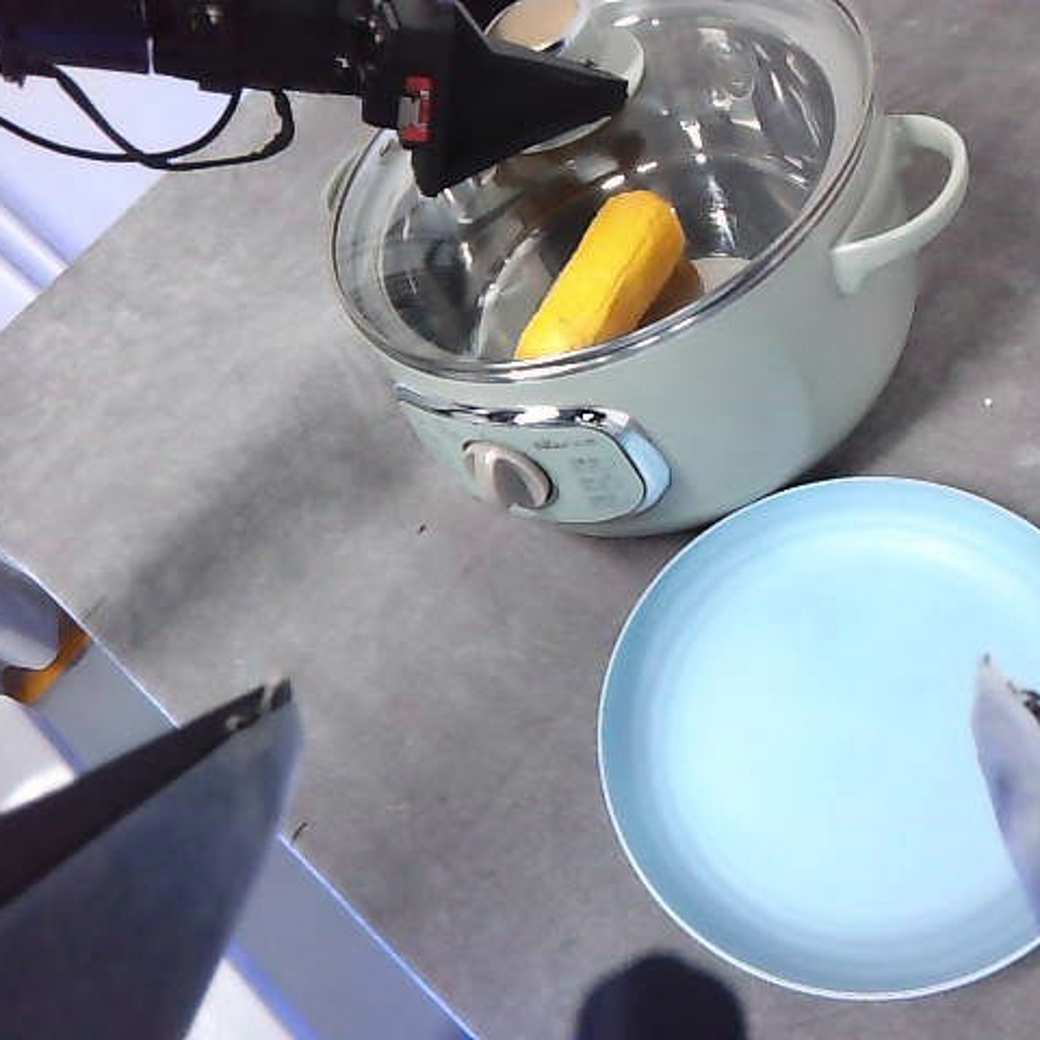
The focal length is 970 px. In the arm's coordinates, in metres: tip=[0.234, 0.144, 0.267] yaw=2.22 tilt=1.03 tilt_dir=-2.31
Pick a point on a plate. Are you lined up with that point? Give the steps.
Plate: pixel (867, 726)
Spot straight below the gripper: (852, 1025)
Offset right in the image: about 0.019 m
Offset up in the image: about 0.100 m
Image right, in the arm's axes = (cos(yaw), sin(yaw)) = (cos(2.22), sin(2.22)) = (-0.605, 0.797)
Image up, in the arm's axes = (-sin(yaw), cos(yaw)) = (-0.797, -0.605)
Move = offset right * image right + offset up * image up = 0.019 * (-0.605, 0.797) + 0.100 * (-0.797, -0.605) = (-0.091, -0.045) m
Target = tip + move = (0.234, 0.144) + (-0.091, -0.045) = (0.143, 0.099) m
Distance to move = sqrt((-0.091)^2 + (-0.045)^2) = 0.102 m
Lined up (within 0.02 m)? 0.102 >= 0.02, so no
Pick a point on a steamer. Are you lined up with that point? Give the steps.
Steamer: pixel (694, 414)
Spot straight below the gripper: (852, 1025)
Offset right in the image: about -0.025 m
Offset up in the image: about 0.195 m
Image right, in the arm's axes = (cos(yaw), sin(yaw)) = (cos(2.22), sin(2.22)) = (-0.605, 0.797)
Image up, in the arm's axes = (-sin(yaw), cos(yaw)) = (-0.797, -0.605)
Move = offset right * image right + offset up * image up = -0.025 * (-0.605, 0.797) + 0.195 * (-0.797, -0.605) = (-0.140, -0.138) m
Target = tip + move = (0.234, 0.144) + (-0.140, -0.138) = (0.094, 0.006) m
Distance to move = sqrt((-0.140)^2 + (-0.138)^2) = 0.197 m
Lined up (within 0.02 m)? 0.197 >= 0.02, so no
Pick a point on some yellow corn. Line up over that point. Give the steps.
Yellow corn: pixel (603, 269)
Spot straight below the gripper: (852, 1025)
Offset right in the image: about -0.066 m
Offset up in the image: about 0.295 m
Image right, in the arm's axes = (cos(yaw), sin(yaw)) = (cos(2.22), sin(2.22)) = (-0.605, 0.797)
Image up, in the arm's axes = (-sin(yaw), cos(yaw)) = (-0.797, -0.605)
Move = offset right * image right + offset up * image up = -0.066 * (-0.605, 0.797) + 0.295 * (-0.797, -0.605) = (-0.195, -0.231) m
Target = tip + move = (0.234, 0.144) + (-0.195, -0.231) = (0.039, -0.087) m
Distance to move = sqrt((-0.195)^2 + (-0.231)^2) = 0.302 m
Lined up already (within 0.02 m)? 0.302 >= 0.02, so no
